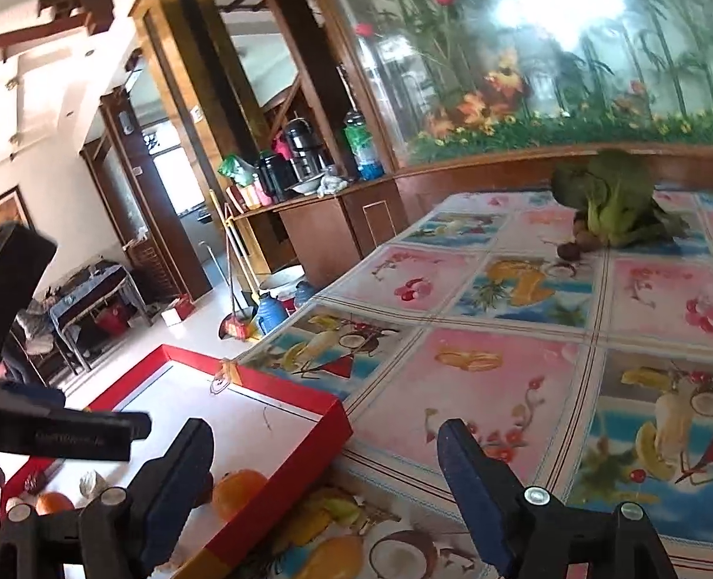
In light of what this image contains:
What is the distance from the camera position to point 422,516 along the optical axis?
0.145 metres

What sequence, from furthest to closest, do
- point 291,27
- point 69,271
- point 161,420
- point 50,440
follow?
point 69,271, point 291,27, point 161,420, point 50,440

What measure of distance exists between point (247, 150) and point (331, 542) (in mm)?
2114

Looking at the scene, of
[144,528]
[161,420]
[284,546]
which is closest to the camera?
[144,528]

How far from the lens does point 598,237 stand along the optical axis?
12.31 inches

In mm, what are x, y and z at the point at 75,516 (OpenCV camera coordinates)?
(-65, 52, 53)

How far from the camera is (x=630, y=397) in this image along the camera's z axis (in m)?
0.158

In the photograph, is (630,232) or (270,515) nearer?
(270,515)

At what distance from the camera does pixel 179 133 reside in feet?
6.396

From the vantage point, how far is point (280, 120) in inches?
72.80

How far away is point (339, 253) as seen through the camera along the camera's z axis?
5.159ft

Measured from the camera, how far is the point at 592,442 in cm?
14.6

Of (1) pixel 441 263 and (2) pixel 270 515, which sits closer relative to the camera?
(2) pixel 270 515

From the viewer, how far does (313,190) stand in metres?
1.490

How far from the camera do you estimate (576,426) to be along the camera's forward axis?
6.28 inches

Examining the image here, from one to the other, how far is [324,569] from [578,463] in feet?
0.436

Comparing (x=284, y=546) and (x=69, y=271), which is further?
(x=69, y=271)

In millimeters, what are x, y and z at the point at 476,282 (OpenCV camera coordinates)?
(116, -8, 337)

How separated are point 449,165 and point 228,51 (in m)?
1.596

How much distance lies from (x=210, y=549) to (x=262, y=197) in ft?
5.747

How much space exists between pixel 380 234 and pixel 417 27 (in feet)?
2.822

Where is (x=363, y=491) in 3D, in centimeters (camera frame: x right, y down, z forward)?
(0.5, 10.5, 16.9)

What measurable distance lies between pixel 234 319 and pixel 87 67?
2.955 meters
